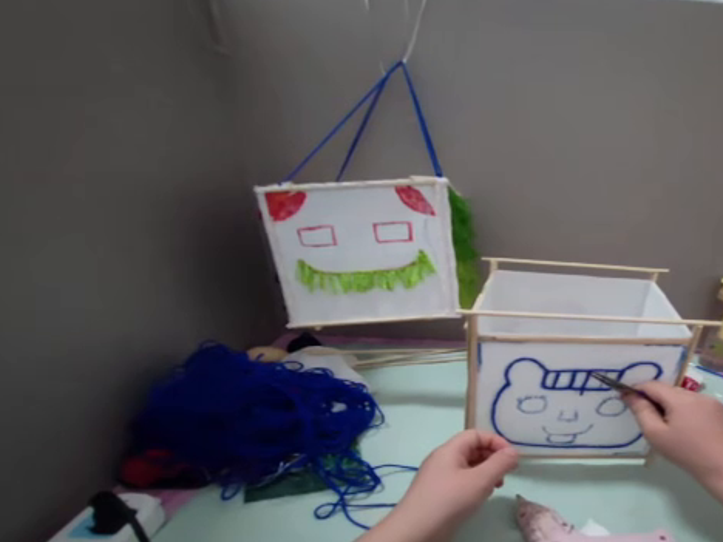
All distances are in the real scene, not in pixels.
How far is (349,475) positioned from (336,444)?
1.94 inches

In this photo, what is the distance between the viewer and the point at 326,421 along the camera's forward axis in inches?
20.95

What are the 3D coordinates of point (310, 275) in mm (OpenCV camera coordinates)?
(-50, 11, 577)

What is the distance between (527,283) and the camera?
1.886 ft

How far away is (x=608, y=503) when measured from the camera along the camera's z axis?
1.229 ft

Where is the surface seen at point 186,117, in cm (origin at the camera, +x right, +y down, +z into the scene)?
(-18.2, -22.4, 70.8)

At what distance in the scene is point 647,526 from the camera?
1.115 ft

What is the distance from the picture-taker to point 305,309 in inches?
23.06

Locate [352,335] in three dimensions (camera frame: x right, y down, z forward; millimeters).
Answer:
(-14, 142, 835)

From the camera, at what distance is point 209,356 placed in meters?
0.541

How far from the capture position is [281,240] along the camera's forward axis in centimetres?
57.9

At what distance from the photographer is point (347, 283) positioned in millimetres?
571

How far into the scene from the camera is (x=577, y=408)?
40.9 cm
